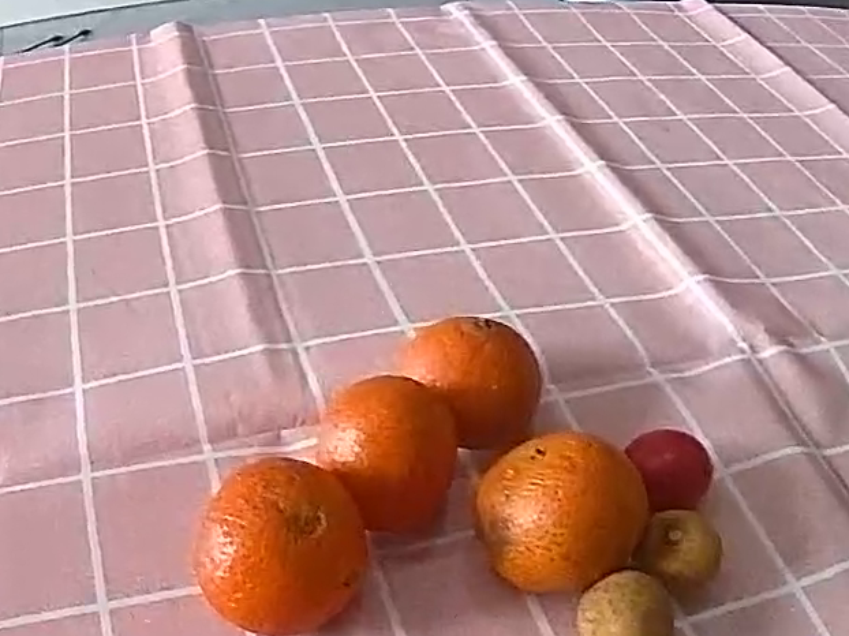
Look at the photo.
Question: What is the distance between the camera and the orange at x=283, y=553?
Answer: 24.2cm

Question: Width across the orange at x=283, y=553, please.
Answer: 4.4cm

